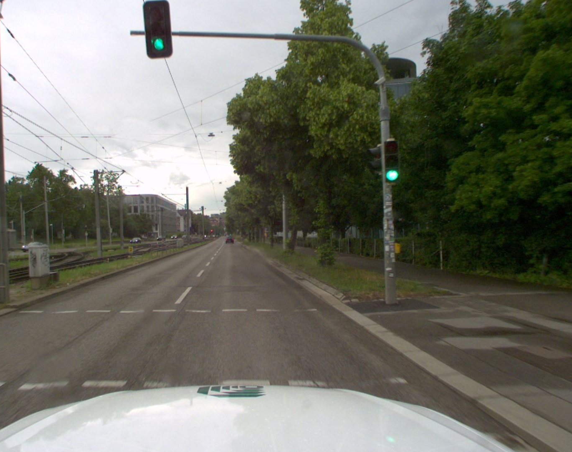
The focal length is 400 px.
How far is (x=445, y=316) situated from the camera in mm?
7309

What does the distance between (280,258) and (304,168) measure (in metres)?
5.83

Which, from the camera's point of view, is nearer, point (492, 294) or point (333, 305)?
point (333, 305)

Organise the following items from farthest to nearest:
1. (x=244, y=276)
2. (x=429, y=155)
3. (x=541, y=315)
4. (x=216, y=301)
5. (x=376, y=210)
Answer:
(x=376, y=210), (x=429, y=155), (x=244, y=276), (x=216, y=301), (x=541, y=315)

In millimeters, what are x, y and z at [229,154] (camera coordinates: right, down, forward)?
(-2611, -3058, 17499)

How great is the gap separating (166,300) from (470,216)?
10.9m

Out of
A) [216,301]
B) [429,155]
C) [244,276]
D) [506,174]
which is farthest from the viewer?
[429,155]

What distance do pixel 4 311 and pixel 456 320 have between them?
27.3 feet

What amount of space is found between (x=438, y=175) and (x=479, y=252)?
2.92 m

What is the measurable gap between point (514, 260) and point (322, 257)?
248 inches

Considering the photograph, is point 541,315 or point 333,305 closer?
point 541,315

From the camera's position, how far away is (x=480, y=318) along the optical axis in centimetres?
710

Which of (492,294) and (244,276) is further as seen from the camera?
(244,276)

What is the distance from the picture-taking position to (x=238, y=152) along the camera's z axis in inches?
677

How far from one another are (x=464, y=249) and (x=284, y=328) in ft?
34.0

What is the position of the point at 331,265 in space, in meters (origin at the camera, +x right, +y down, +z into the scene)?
(1.67, 1.58, 16.64)

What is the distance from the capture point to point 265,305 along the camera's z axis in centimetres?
877

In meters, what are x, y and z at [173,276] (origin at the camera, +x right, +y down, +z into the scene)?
(-4.30, 1.89, 14.64)

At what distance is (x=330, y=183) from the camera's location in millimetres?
16182

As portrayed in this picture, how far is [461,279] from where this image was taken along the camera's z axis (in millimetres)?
12379

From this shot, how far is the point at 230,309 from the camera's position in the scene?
8042 mm

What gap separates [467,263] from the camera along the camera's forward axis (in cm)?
1519

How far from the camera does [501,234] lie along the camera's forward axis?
47.9 feet
